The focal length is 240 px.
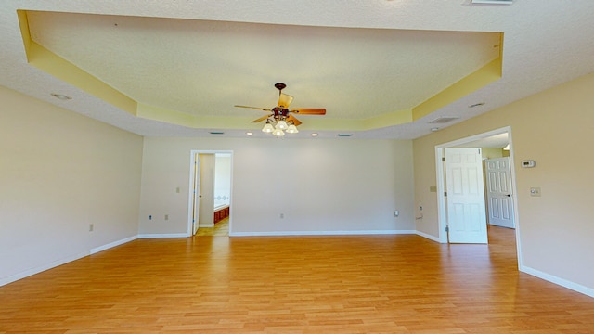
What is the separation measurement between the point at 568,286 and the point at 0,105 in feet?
23.4

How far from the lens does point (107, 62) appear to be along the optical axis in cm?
275

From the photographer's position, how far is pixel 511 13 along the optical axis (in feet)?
5.64

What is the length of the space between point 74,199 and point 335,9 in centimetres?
483

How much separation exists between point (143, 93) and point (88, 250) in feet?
9.74

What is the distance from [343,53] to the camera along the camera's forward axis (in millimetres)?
2564

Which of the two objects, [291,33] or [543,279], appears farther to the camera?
[543,279]

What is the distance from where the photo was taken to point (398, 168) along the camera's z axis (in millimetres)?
6121

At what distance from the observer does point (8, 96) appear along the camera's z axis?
2.99 meters

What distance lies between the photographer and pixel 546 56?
2.25 metres

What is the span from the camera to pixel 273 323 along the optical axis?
214cm

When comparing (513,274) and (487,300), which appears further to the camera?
(513,274)

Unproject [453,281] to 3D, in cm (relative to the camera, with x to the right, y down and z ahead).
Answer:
(200, 147, 306)

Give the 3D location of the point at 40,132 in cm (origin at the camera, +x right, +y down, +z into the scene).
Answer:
(-362, -49, 337)

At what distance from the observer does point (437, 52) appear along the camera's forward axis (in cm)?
254

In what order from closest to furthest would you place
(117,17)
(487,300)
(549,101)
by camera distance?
(117,17) < (487,300) < (549,101)

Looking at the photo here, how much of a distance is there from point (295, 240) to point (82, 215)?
3.92m

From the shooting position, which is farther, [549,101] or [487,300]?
[549,101]

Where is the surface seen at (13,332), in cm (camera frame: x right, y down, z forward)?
(-237, 138, 200)

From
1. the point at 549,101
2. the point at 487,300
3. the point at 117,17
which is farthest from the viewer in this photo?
the point at 549,101

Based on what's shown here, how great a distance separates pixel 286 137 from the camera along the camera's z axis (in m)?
5.93

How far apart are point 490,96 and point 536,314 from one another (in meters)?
2.56

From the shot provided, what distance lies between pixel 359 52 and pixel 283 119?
4.36 feet
